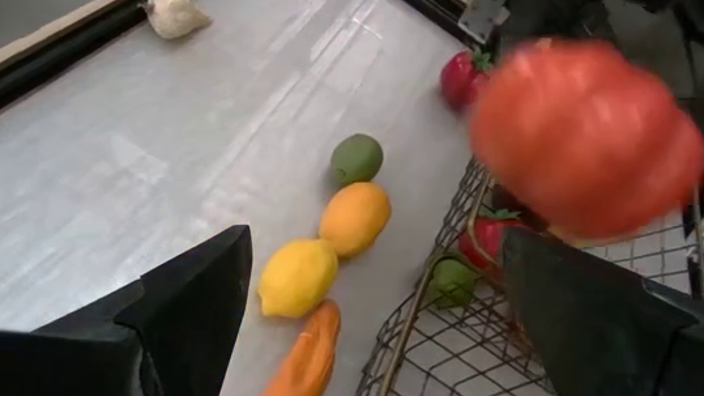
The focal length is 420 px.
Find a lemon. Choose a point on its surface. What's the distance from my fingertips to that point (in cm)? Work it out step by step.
Where the fingertips would meet: pixel (376, 247), depth ≈ 11.0 cm
Lemon: pixel (298, 276), depth ≈ 31.4 cm
Forward = object depth - fingertip depth = 31.4 - 11.0 = 20.4 cm
Right of the fingertips ≈ -3.9 cm
Down from the fingertips ≈ 5.7 cm
Total distance = √(forward² + right² + down²) = √(20.4² + (-3.9)² + 5.7²) = 21.5 cm
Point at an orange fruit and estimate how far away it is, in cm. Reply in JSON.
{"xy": [354, 217], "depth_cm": 35.6}
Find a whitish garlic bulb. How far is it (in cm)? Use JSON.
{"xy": [176, 12], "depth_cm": 40.8}
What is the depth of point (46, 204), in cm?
31.1
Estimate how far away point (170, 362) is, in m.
0.066
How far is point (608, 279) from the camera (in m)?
0.073
